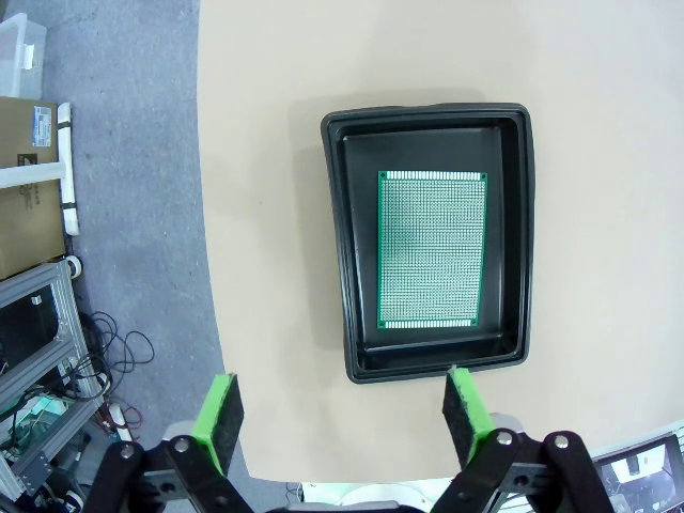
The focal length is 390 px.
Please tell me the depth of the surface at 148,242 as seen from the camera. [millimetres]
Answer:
1182 mm
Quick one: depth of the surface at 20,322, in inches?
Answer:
36.8 in
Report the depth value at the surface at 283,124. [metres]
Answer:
0.258 m
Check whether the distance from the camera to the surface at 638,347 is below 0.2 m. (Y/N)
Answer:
N
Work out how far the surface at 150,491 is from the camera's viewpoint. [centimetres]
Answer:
8.2 cm
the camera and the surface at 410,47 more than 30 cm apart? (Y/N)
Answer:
N
